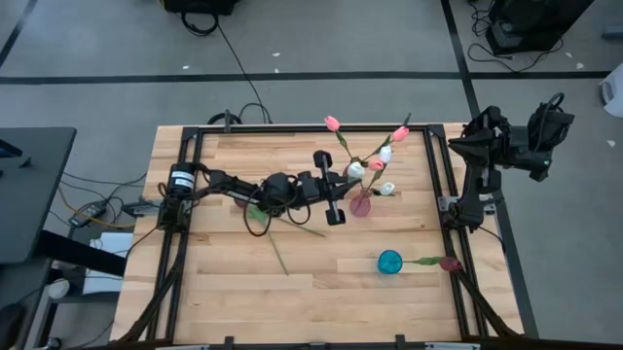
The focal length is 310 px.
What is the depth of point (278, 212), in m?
0.82
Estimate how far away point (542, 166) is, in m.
0.64
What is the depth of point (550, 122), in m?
0.61
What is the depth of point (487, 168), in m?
0.64
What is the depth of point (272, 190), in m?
0.74
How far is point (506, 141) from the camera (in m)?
0.61
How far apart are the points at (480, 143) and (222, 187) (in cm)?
57.9
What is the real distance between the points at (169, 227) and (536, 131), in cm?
95.9
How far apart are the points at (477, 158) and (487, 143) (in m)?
0.04
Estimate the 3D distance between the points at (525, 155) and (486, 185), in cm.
9.0
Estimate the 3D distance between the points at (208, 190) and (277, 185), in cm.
15.7
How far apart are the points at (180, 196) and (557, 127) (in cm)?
79.7
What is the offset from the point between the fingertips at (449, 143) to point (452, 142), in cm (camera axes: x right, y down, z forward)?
0.8, -0.2, 0.4
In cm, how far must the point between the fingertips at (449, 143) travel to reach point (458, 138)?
2.1
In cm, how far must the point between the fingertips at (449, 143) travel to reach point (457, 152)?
2.5
